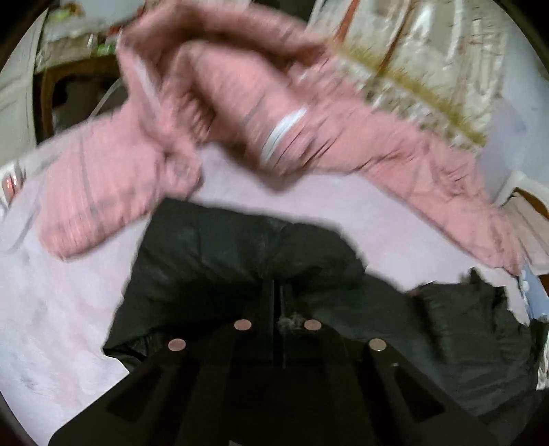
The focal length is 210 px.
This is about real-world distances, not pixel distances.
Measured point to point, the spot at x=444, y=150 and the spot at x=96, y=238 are 32.9 in apart.
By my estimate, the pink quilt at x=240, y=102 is 8.5 in from the camera.
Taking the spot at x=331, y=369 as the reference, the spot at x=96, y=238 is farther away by 3.1 in.
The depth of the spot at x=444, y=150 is 18.9 in.
